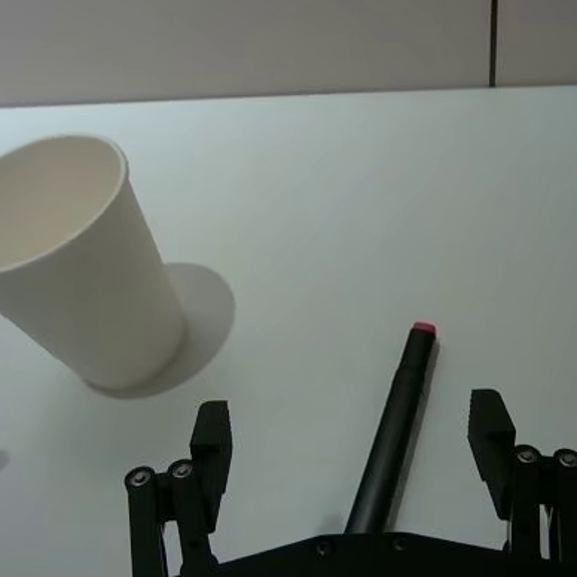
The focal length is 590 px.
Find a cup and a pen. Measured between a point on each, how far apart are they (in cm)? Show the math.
Cup: pixel (63, 256), depth ≈ 23.4 cm
Pen: pixel (394, 427), depth ≈ 26.6 cm
Offset across the image ≈ 15.7 cm
Depth offset = 26.6 - 23.4 = 3.2 cm
Total distance = √(offset across the image² + depth offset²) = √(15.7² + 3.2²) = 16.0 cm
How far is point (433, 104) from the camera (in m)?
0.447
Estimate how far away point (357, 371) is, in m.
0.308
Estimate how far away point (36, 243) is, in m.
0.302
